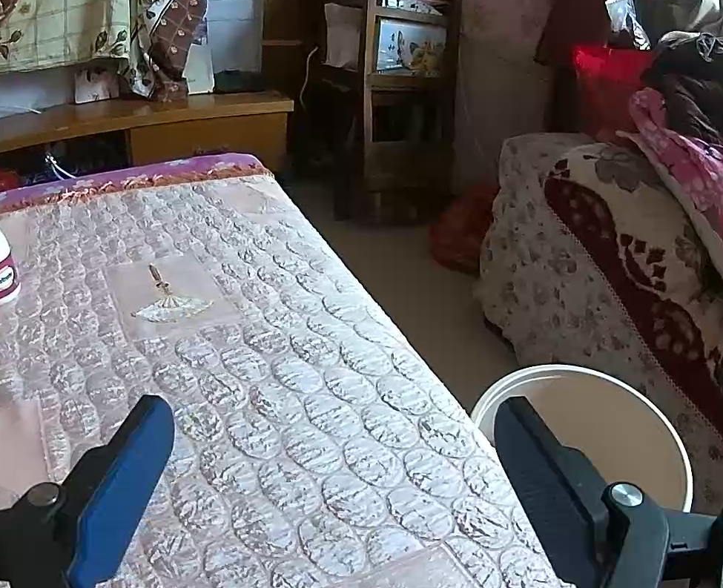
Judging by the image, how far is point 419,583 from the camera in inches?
8.29

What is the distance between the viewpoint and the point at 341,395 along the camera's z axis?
0.325 meters

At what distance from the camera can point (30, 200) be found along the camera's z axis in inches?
21.60

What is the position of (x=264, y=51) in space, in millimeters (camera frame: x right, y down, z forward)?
(-360, -926, 1535)

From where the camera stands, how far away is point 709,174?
54.5 cm

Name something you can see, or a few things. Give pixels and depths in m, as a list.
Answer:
- bench (258, 364): 0.342 m

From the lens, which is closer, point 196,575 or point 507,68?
point 196,575

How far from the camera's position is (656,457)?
41.7 cm

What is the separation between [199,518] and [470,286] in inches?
44.98

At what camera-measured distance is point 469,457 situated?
28.8 cm

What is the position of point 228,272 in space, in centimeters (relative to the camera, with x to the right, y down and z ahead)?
(-13.3, -2.1, 44.4)

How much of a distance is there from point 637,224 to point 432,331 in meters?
0.585

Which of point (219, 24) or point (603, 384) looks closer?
point (603, 384)

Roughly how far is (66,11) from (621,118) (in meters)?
1.601

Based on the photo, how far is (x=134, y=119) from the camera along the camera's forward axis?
3.940 feet

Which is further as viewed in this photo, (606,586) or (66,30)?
(66,30)

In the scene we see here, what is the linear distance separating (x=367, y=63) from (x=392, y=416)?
1.241 meters

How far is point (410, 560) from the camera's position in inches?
8.76
